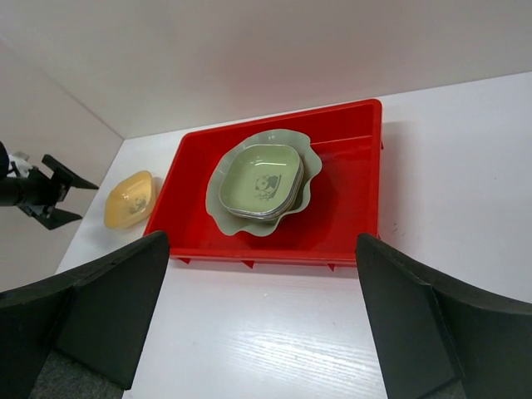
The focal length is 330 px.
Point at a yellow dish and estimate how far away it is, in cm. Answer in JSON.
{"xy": [130, 204], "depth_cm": 81.8}
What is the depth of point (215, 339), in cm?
53.5
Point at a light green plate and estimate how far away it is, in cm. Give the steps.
Location: (229, 224)
Endpoints: (214, 218), (311, 147)
Size in the image = √((311 − 214)² + (218 − 147)²) = 120 px
Real size ≈ 21.3 cm
Depth = focal length × real size / size in the image = 330 × 21.3 / 120 = 58.6 cm
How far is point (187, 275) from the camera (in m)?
0.630
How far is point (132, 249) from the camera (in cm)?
11.6
